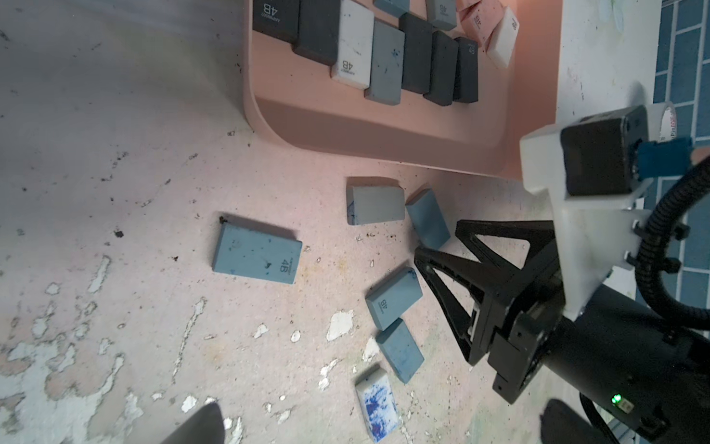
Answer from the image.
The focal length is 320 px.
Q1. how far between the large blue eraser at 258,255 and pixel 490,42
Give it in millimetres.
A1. My estimate is 259 millimetres.

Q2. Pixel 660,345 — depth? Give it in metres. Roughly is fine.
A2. Somewhere near 0.14 metres.

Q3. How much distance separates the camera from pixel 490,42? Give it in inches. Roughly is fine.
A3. It's roughly 11 inches from the lens.

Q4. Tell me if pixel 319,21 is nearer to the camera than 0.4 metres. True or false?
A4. true

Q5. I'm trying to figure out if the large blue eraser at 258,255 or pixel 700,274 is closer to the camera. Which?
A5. Closer: the large blue eraser at 258,255

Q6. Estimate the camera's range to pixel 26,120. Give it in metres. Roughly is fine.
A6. 0.14 metres.

